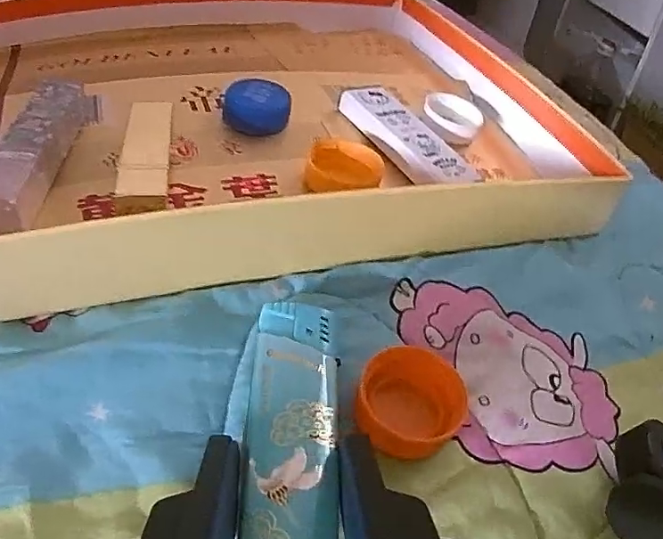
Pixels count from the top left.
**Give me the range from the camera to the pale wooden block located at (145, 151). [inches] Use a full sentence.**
Seen from the camera, the pale wooden block located at (145, 151) lies at a depth of 7.1 in.

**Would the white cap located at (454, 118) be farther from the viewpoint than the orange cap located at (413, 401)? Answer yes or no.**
Yes

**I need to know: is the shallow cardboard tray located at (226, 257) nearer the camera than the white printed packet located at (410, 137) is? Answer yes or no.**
Yes

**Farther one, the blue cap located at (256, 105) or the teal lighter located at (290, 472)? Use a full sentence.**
In this photo, of the blue cap located at (256, 105) and the teal lighter located at (290, 472), the more distant one is the blue cap.

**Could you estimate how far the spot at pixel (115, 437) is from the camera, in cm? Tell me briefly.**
The spot at pixel (115, 437) sits 12.6 cm from the camera.

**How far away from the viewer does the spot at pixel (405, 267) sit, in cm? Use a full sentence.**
In this image, the depth of the spot at pixel (405, 267) is roughly 18.9 cm.

